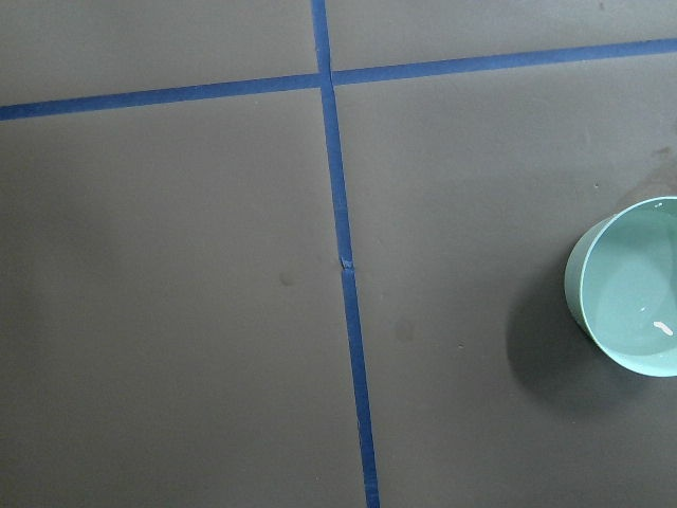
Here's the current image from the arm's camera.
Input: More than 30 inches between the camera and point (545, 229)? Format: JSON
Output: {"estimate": false}
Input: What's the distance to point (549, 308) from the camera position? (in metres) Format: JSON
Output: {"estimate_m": 0.362}
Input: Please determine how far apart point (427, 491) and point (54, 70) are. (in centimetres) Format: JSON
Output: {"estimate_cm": 40.4}
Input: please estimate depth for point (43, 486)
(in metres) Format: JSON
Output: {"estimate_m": 0.355}
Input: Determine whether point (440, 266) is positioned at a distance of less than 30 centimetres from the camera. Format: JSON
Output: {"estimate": false}
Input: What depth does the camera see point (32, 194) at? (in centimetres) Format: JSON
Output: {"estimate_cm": 34.5}
